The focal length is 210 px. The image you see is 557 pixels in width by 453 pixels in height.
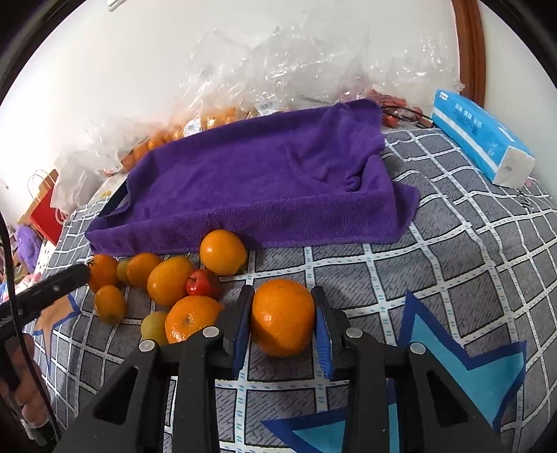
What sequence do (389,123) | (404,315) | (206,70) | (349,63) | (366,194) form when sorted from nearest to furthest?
1. (404,315)
2. (366,194)
3. (349,63)
4. (389,123)
5. (206,70)

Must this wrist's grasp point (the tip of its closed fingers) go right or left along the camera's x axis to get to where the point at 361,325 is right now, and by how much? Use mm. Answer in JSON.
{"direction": "right", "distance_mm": 44}

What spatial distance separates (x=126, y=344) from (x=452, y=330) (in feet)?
0.748

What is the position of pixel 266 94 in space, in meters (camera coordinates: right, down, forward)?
(-0.026, -0.240, 0.304)

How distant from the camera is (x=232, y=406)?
0.087 m

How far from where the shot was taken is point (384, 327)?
0.104m

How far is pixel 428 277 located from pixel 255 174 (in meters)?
0.193

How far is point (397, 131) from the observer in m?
0.239

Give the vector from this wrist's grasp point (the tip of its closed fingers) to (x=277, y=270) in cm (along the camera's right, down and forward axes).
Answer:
(-0.4, -1.4, 1.8)

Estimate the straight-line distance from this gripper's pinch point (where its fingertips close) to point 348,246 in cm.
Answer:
5.7

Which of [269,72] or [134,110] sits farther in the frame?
[134,110]

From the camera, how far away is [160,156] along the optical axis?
12.04 inches

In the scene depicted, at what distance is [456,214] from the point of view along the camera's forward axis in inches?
5.04

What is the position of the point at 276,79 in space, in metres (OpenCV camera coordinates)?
(-0.010, -0.258, 0.282)

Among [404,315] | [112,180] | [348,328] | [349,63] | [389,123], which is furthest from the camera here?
[112,180]

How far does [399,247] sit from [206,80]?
434mm

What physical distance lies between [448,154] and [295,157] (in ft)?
0.614

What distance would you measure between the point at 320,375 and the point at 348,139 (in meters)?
0.216

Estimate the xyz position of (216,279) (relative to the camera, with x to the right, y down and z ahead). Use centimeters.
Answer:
(-4.5, 2.9, 13.9)

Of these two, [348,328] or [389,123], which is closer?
[348,328]

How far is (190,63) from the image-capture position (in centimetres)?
28.4

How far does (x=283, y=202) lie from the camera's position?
13.7 cm

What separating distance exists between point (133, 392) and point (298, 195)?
0.585 feet

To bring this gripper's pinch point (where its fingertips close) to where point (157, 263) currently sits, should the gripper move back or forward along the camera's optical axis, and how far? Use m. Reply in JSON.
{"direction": "forward", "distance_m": 0.022}

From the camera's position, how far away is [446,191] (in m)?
0.156

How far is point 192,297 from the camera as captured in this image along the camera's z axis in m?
0.117

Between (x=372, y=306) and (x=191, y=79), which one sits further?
(x=191, y=79)
